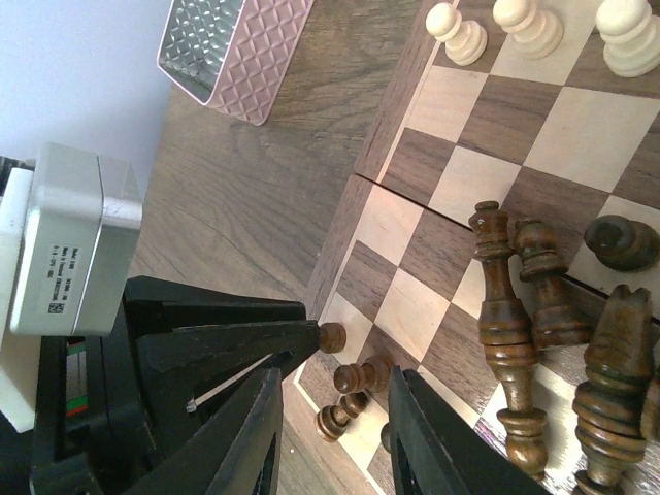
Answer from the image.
### Should the arm shift up or down, in the image from its camera, to be aimed at the board at pixel (551,136)?
A) down B) up
B

### With respect to the gripper, is the tall dark brown wooden chessman at pixel (505,325) located on the left or on the right?
A) right B) left
A

### I'm trying to aim at the dark brown pawn at pixel (558,324) — tell me the sideways and up/down shift.
A) right 65 millimeters, then up 2 millimeters B) left 65 millimeters, then up 2 millimeters
A

### How far forward, along the gripper's axis, is the dark brown pawn at pixel (558,324) from the tips of the jaws?
25 millimeters

### Tell me if the board at pixel (551,136) is further right than the fingers.
A) Yes B) No
A

### How far ahead, along the approach direction, is the board at pixel (551,136) from the gripper fingers?
A) 72 millimeters B) 38 millimeters
A

